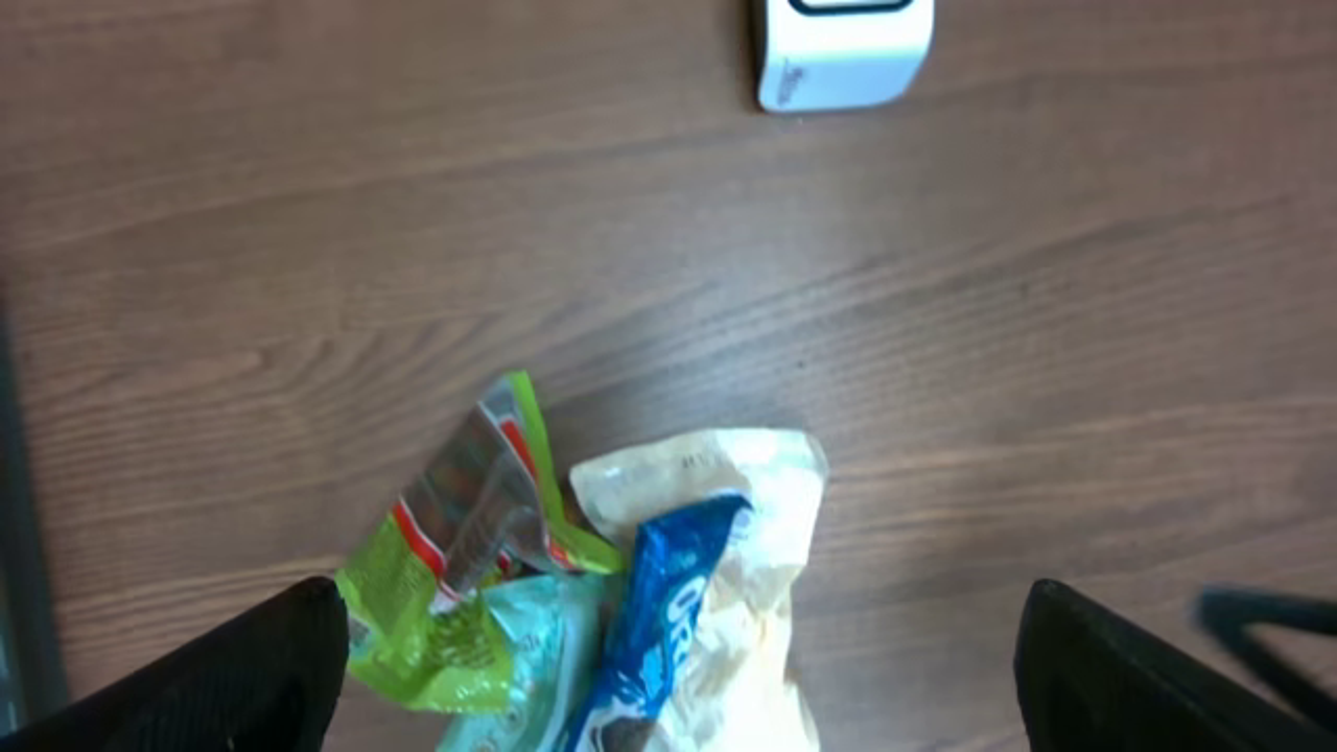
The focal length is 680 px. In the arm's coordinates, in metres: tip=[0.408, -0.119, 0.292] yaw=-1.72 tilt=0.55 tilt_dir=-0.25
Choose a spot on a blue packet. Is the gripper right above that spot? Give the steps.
Blue packet: pixel (684, 535)
Where the gripper would land: (638, 491)
Gap right in the picture ≈ 0.018 m
Gap up in the picture ≈ -0.013 m
Picture right, in the arm's axes = (cos(yaw), sin(yaw)) = (cos(-1.72), sin(-1.72)) = (-0.149, -0.989)
Picture up, in the arm's axes = (-sin(yaw), cos(yaw)) = (0.989, -0.149)
Move = gap right · picture right + gap up · picture up = 0.018 · (-0.149, -0.989) + (-0.013) · (0.989, -0.149) = (-0.016, -0.016) m
Target = tip + move = (0.408, -0.119) + (-0.016, -0.016) = (0.392, -0.135) m
Length of the move = √((-0.016)² + (-0.016)²) = 0.023 m
Lined up (within 0.02 m)? 0.023 ≥ 0.02, so no
